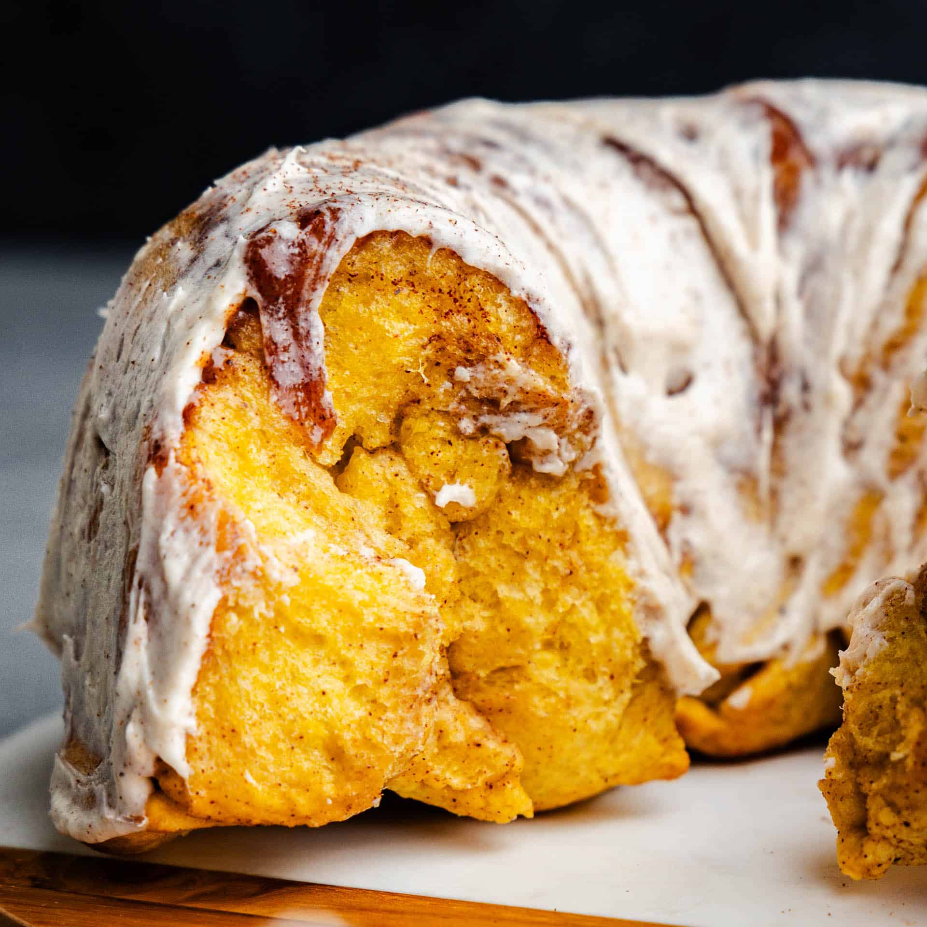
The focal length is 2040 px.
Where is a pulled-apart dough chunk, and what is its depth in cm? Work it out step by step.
Position in the image: (409, 573)
Endpoints: (367, 239), (441, 805)
Size in pixels = sqrt((441 - 367)**2 + (805 - 239)**2) = 571 px
True size ~ 7.5 cm
Distance = focal length * true size / size in pixels = 2040 * 7.5 / 571 = 26.8 cm
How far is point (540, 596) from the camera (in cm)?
28.3
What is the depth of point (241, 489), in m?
0.25
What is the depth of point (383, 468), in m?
0.27
